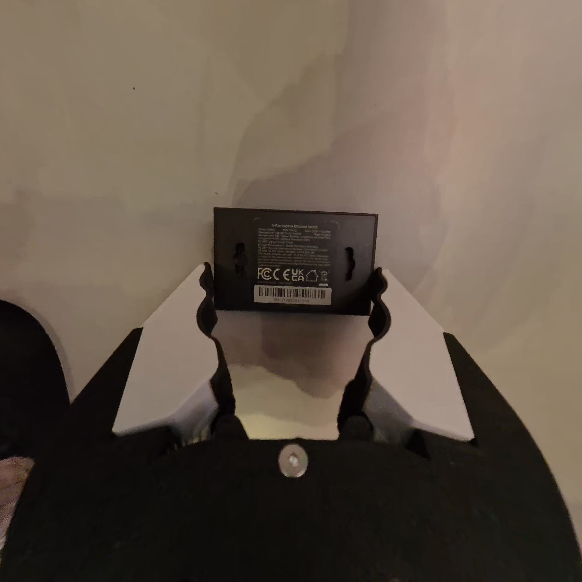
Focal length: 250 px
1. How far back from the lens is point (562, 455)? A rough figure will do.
Point (562, 455) lies at roughly 6 in from the camera.
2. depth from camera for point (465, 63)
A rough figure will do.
The distance between the lens and point (465, 63) is 5 in.
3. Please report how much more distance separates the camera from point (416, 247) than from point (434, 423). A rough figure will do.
Compared with point (434, 423), point (416, 247) is farther from the lens by 3 in.
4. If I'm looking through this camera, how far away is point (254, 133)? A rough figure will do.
Looking through the camera, point (254, 133) is about 6 in away.
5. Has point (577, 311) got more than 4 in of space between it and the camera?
yes
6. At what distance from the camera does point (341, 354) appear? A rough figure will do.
The range from the camera to point (341, 354) is 6 in.
